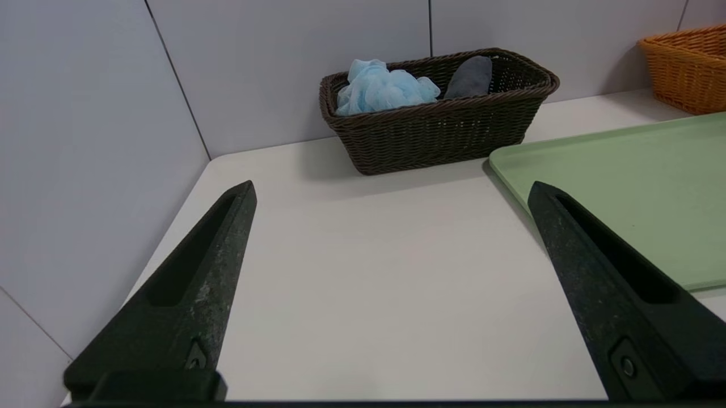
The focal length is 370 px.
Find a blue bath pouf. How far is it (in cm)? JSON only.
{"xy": [380, 89], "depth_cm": 45.9}
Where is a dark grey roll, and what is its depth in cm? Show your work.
Location: (470, 78)
Endpoints: (451, 77), (491, 77)
Size in the image = 491 − 451 = 40 px
Actual size ≈ 5.5 cm
Distance = focal length × actual size ÷ size in the image = 370 × 5.5 ÷ 40 = 50.9 cm
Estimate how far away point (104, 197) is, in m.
0.388
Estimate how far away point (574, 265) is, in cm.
9.3
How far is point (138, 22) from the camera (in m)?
0.488
